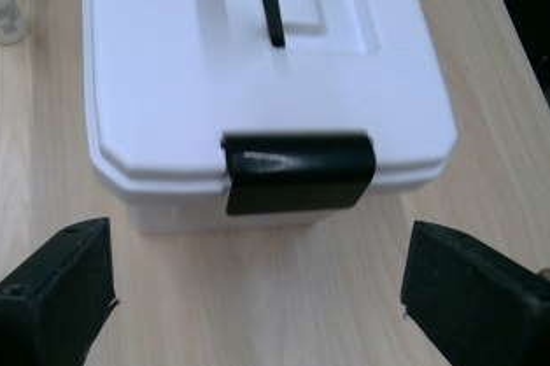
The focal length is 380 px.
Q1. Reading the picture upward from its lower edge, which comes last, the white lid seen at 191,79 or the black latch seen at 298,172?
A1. The white lid.

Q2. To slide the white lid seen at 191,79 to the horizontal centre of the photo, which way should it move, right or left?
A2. Right.

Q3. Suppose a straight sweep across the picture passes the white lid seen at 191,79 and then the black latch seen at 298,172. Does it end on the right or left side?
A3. Right.

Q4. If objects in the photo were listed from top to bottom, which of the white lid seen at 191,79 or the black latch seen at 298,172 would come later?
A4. The black latch.

